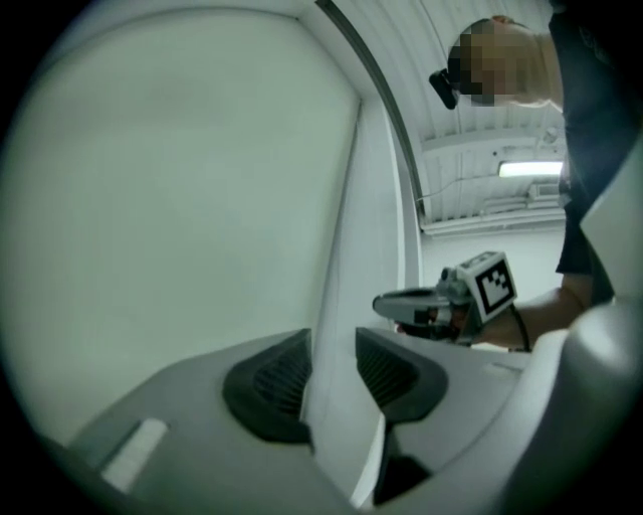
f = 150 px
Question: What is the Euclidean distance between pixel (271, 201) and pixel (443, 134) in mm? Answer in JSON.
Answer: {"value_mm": 1926}

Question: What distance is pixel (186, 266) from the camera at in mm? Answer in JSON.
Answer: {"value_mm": 138}

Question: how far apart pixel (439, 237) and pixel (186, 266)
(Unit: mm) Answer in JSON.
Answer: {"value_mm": 2989}

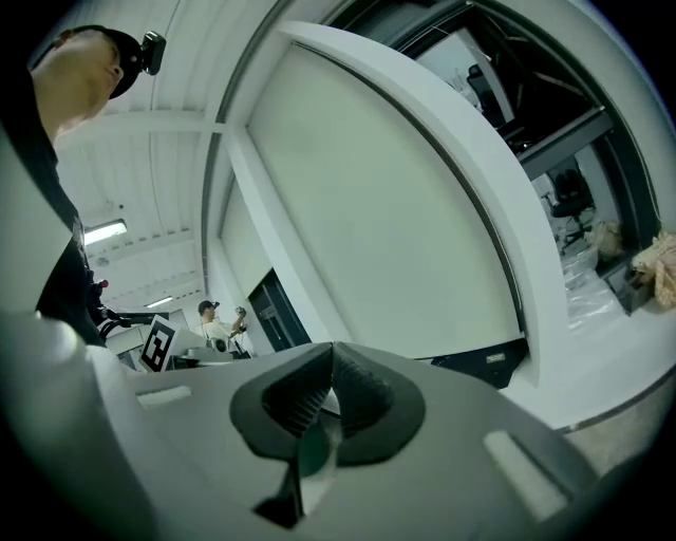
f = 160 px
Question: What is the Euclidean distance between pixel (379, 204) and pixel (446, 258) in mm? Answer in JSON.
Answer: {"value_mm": 295}

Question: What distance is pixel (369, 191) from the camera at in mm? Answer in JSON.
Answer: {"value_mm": 559}

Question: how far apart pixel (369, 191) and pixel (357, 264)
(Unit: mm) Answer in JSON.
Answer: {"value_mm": 298}

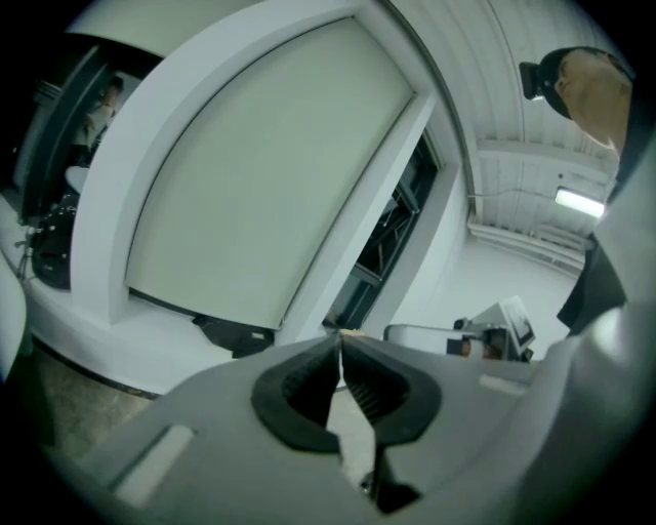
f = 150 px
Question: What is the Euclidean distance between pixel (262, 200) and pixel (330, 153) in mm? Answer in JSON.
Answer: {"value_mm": 382}

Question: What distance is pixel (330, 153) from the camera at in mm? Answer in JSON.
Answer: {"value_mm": 629}

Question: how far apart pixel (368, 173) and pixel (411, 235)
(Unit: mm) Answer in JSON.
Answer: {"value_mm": 797}

